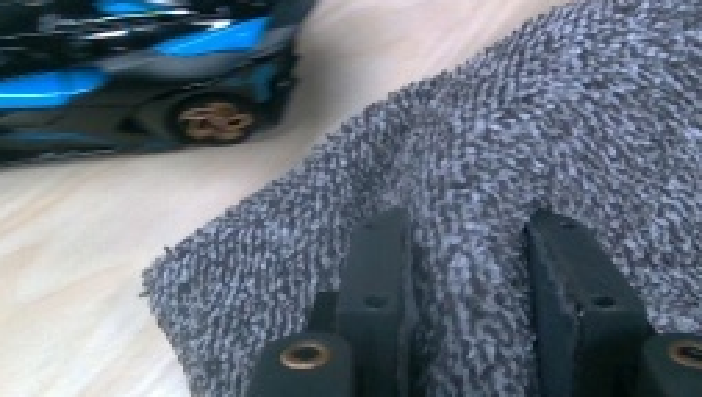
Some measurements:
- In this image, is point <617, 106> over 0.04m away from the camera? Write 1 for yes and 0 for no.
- 1
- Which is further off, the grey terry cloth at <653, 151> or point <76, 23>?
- Point <76, 23>
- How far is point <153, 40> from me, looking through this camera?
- About 0.153m
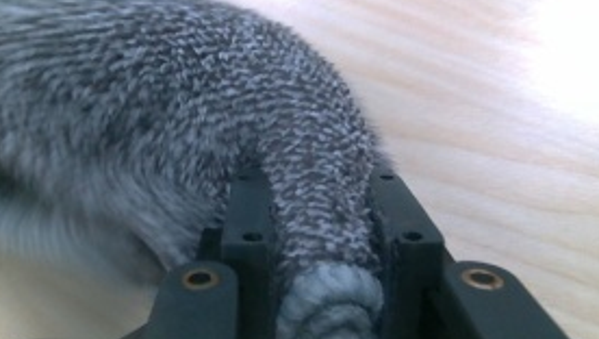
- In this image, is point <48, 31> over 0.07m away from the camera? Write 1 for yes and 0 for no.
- 1
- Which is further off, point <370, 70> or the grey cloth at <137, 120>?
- Point <370, 70>
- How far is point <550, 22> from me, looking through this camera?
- About 0.174m
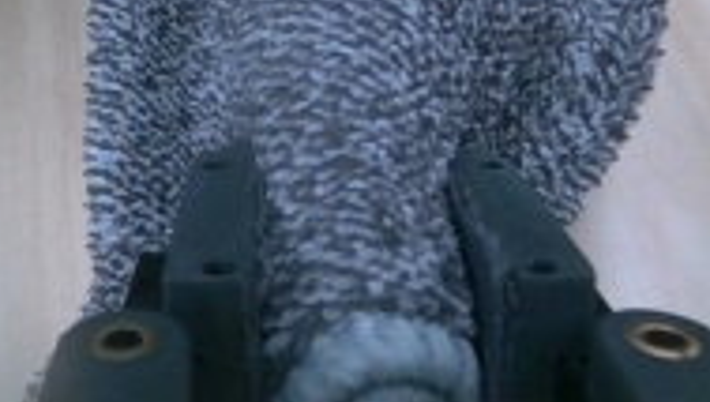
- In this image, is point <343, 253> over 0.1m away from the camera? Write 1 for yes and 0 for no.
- 0
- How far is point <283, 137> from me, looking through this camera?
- About 0.092m
